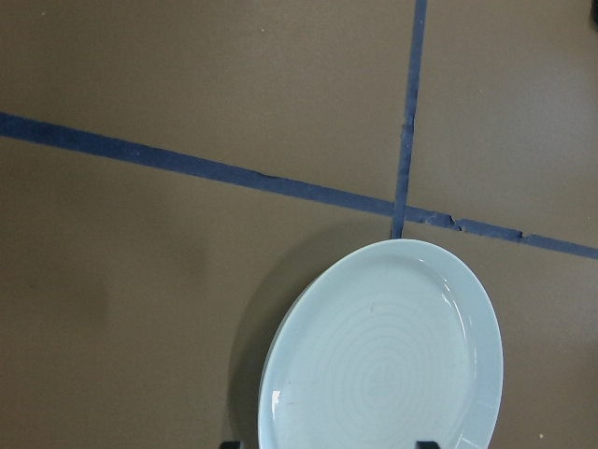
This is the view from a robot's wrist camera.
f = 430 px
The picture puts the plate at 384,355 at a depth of 27.8 cm.
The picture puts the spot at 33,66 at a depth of 18.8 cm.
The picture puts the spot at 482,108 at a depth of 32.1 cm.
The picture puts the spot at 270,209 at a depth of 24.2 cm.
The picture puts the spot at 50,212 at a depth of 19.2 cm.
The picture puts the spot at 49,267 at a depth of 19.2 cm.
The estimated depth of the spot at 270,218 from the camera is 24.2 cm.
